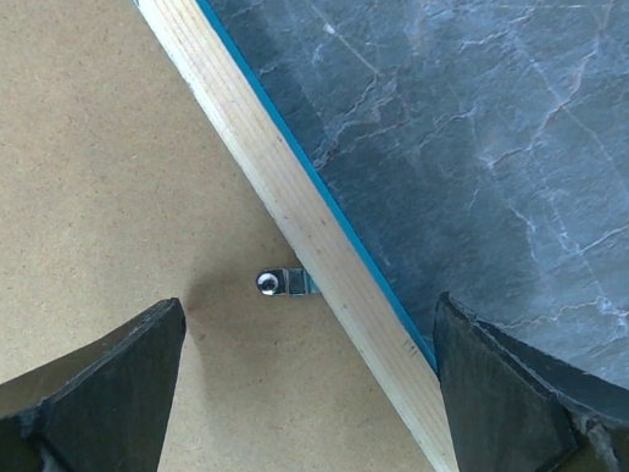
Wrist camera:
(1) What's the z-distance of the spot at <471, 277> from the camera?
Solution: 15.5 cm
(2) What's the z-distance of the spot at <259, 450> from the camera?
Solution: 16.1 cm
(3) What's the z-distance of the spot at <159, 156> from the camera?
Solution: 15.6 cm
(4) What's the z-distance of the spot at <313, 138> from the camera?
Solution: 15.8 cm
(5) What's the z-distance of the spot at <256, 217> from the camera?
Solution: 15.6 cm
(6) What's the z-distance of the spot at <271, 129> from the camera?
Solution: 14.4 cm
